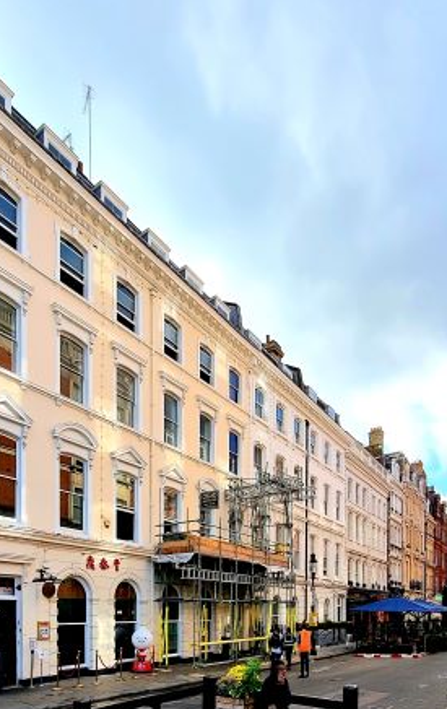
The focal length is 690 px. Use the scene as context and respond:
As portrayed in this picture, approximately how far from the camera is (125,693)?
52.2ft

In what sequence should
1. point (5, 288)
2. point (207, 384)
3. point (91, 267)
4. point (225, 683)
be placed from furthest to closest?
point (207, 384), point (91, 267), point (5, 288), point (225, 683)

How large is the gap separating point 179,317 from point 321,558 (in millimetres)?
20458

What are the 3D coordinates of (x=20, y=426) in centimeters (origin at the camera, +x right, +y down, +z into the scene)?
(-539, 192, 1800)

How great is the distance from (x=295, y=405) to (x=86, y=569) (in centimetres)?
2117

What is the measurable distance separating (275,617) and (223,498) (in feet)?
27.0

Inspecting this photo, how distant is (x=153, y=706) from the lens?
25.7ft

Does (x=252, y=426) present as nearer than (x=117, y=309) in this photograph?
No

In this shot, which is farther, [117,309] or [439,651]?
[439,651]

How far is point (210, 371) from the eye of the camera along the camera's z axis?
1166 inches

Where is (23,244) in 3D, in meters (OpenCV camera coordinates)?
(-5.58, -3.06, 18.99)

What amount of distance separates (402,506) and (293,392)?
3141 cm

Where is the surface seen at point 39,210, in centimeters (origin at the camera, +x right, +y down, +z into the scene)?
(-534, -418, 1981)

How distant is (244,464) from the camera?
31.9 m

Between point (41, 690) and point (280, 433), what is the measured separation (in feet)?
72.2

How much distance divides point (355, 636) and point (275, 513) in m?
8.10

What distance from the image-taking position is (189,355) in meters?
27.6

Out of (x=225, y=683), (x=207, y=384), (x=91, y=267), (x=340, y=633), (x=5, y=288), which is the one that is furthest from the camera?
(x=340, y=633)

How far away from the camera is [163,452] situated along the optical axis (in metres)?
24.9

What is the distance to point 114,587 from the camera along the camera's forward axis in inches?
829

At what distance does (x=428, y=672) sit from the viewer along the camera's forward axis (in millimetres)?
24205

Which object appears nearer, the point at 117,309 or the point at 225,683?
the point at 225,683

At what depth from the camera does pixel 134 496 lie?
23109mm
